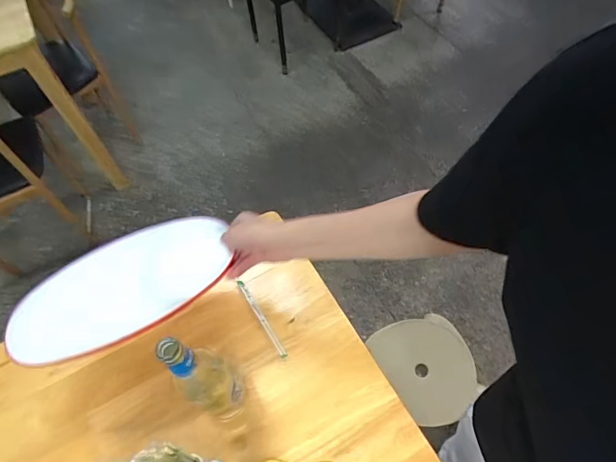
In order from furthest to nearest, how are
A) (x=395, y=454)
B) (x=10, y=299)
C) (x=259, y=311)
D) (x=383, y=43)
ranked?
(x=383, y=43) → (x=10, y=299) → (x=259, y=311) → (x=395, y=454)

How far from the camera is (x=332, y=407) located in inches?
26.94

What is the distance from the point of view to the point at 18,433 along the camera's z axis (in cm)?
69.3

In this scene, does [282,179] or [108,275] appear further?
[282,179]

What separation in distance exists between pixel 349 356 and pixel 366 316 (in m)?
0.84

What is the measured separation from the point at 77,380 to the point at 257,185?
1.39m

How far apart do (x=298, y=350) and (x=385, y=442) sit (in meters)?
0.20

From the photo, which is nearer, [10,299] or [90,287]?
[90,287]

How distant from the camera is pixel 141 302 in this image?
2.402 feet

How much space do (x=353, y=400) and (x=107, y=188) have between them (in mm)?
1735

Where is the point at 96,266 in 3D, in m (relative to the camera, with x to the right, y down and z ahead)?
(-0.343, 0.058, 0.688)

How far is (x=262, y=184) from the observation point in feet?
6.67

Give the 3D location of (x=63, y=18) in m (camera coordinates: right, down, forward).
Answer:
(-1.125, -0.977, 1.971)

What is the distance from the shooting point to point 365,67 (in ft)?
7.28

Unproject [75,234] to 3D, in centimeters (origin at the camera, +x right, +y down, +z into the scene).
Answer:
(-101.8, 1.5, 186.0)

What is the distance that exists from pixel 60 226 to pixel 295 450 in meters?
1.60

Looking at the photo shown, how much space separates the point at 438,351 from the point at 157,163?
1595mm

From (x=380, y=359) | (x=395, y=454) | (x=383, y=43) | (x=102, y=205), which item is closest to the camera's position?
(x=395, y=454)

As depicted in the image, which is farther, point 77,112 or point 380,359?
point 77,112

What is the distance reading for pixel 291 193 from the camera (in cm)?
205.9

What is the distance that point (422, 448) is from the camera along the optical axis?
63.1 cm

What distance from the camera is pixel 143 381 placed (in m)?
0.72

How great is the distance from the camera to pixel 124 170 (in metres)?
2.02
